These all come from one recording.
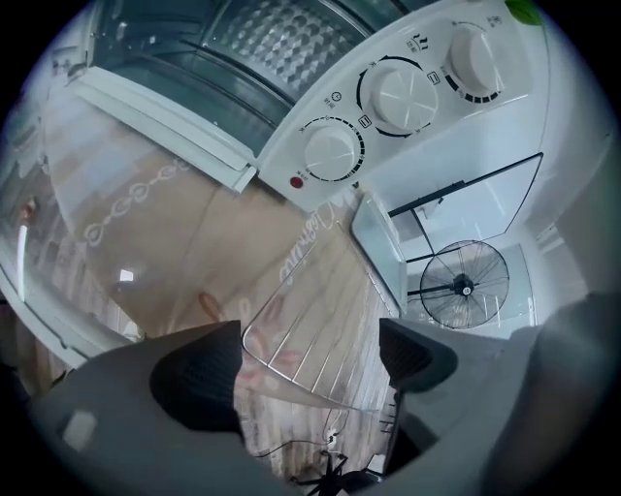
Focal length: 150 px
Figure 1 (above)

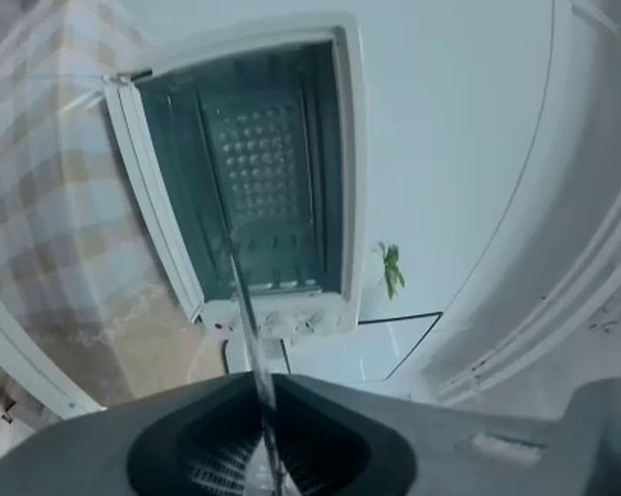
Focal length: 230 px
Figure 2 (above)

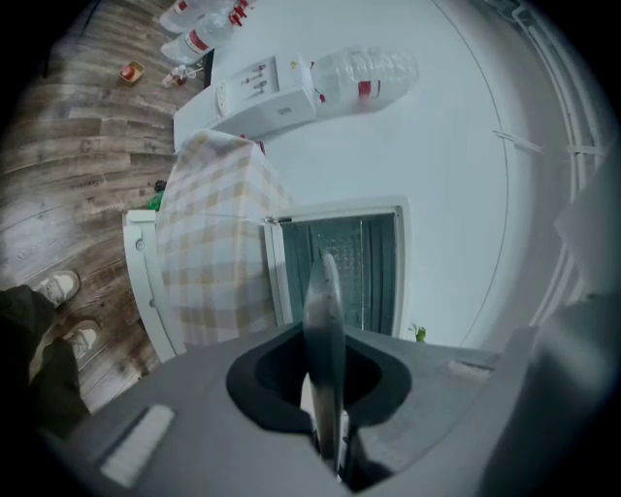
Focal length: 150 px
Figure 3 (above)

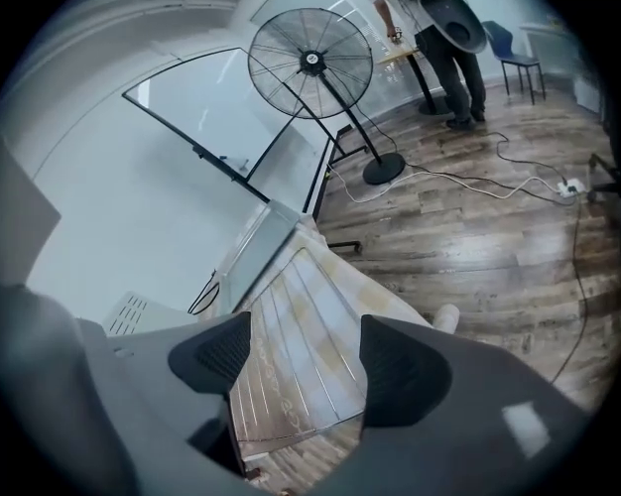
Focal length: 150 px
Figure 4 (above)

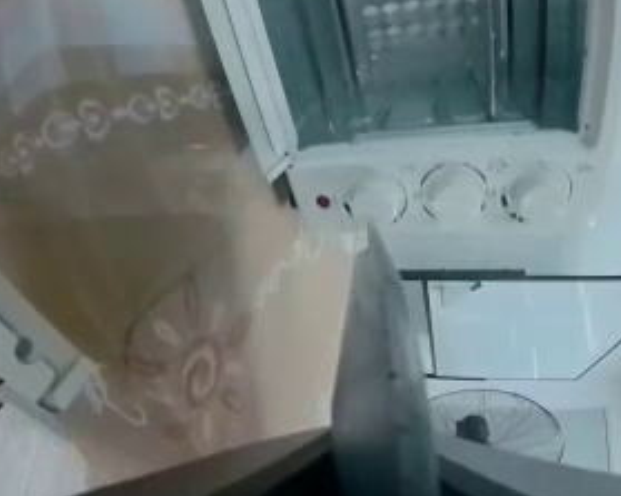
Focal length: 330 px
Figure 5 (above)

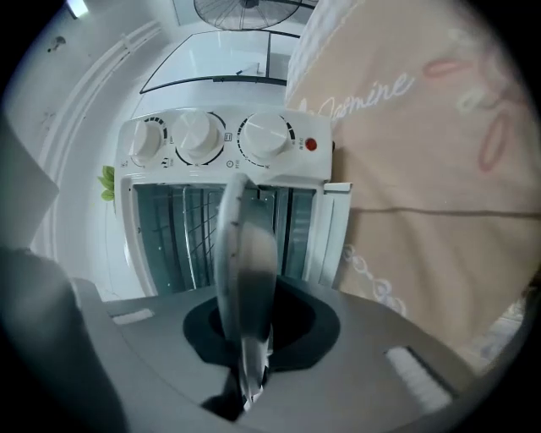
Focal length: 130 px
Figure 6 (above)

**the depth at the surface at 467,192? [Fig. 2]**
Approximately 1.030 meters.

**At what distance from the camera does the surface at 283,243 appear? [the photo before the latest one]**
Approximately 0.312 meters.

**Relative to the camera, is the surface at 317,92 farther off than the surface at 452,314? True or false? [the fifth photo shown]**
False.

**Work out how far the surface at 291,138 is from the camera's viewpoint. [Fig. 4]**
Approximately 1.369 meters.

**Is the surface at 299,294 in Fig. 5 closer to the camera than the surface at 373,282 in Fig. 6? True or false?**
False.

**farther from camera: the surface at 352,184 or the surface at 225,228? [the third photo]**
The surface at 352,184.

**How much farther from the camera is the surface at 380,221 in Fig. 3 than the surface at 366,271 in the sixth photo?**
0.161 meters.

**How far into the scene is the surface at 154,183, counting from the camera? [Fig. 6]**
Approximately 0.104 meters.

